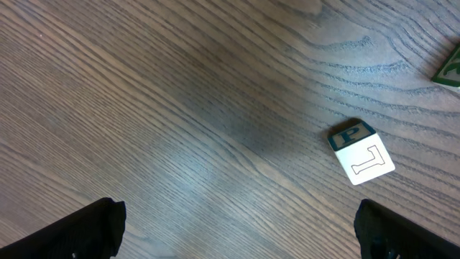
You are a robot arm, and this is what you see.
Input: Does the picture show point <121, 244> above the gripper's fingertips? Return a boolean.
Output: false
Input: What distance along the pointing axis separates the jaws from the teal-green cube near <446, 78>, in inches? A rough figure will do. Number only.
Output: 3
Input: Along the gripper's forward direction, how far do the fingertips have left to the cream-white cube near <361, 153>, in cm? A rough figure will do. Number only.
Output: 6
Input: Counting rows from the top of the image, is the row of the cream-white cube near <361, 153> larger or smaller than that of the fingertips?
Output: smaller
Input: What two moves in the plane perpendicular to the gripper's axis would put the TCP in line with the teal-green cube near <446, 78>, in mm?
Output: 137 right, 37 up
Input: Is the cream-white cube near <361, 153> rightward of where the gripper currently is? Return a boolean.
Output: true
